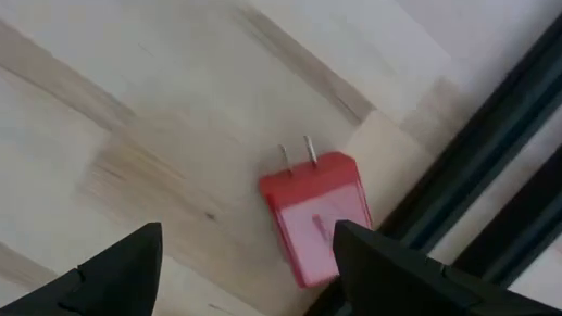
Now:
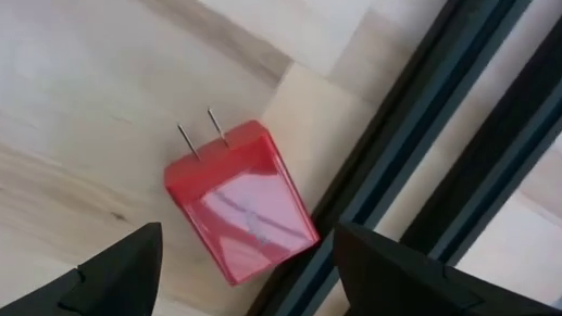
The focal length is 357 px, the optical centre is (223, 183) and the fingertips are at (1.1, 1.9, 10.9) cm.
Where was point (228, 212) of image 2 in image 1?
[311, 222]
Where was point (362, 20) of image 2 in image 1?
[434, 84]
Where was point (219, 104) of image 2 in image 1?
[312, 133]
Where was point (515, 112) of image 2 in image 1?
[557, 177]
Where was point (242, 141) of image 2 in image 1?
[328, 165]
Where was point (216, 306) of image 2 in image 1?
[276, 308]
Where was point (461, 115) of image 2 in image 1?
[509, 173]
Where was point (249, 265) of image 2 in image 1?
[322, 271]
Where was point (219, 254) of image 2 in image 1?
[296, 258]
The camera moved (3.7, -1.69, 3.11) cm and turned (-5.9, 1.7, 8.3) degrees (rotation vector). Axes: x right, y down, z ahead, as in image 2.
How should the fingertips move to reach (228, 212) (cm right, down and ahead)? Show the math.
In image 1: (311, 222)
Lens distortion: small
Without the rotation = (311, 222) rotated by (5.9, -1.7, -8.3) degrees = (302, 173)
Disparity in x = 302 − 228 = 74 px
Pixels from centre = 302 − 223 = 79 px
Depth = (focal length × move right − pixels from centre × move ahead) ÷ disparity = (357 × 3.7 − 79 × 3.11) ÷ 74 = (1320.9 − 245.69) ÷ 74 = 1075.21 ÷ 74 = 14.5 cm
Right of the camera = (x − centre x) × depth ÷ focal length = (228 − 223) × 14.5 ÷ 357 = 0.2 cm
Down from the camera = (y − centre y) × depth ÷ focal length = (212 − 183) × 14.5 ÷ 357 = 1.2 cm
From the fingertips = (right, down, depth) − fingertips = (0.2, 1.2, 14.5) − (1.1, 1.9, 10.9) = (-0.9, -0.7, 3.6) cm
Would closing now pinch that exact spot? no
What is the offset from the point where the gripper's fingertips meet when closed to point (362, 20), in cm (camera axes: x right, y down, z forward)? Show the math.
In image 1: (434, 84)
Lens distortion: small
Without the rotation = (434, 84) rotated by (5.9, -1.7, -8.3) degrees = (408, 15)
Disparity in x = 408 − 362 = 46 px
Pixels from centre = 408 − 223 = 185 px
Depth = (focal length × move right − pixels from centre × move ahead) ÷ disparity = (357 × 3.7 − 185 × 3.11) ÷ 46 = (1320.9 − 575.35) ÷ 46 = 745.55 ÷ 46 = 16.2 cm
Right of the camera = (x − centre x) × depth ÷ focal length = (362 − 223) × 16.2 ÷ 357 = 6.3 cm
Down from the camera = (y − centre y) × depth ÷ focal length = (20 − 183) × 16.2 ÷ 357 = -7.4 cm
From the fingertips = (right, down, depth) − fingertips = (6.3, -7.4, 16.2) − (1.1, 1.9, 10.9) = (5.2, -9.3, 5.3) cm
Would closing now pinch that exact spot? no
